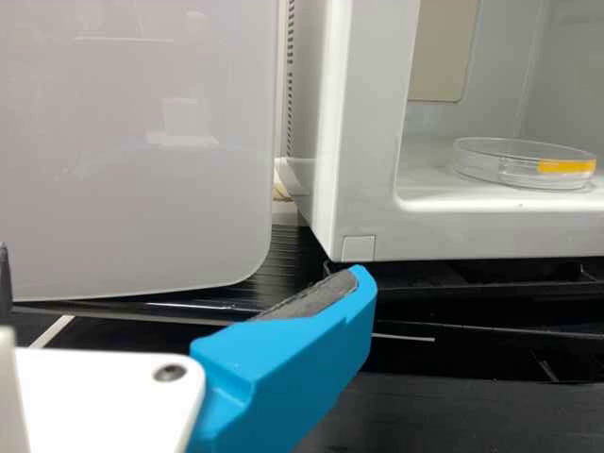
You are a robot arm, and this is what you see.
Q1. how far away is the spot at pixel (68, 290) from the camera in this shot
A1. 26.7 cm

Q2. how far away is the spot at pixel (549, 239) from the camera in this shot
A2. 25.9 cm

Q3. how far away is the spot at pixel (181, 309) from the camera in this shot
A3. 28.0 cm

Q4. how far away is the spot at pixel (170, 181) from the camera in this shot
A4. 25.0 cm

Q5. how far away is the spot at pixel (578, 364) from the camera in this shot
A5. 25.7 cm

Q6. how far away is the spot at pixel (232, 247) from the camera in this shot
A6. 27.5 cm

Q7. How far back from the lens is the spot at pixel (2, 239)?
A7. 24.3 cm

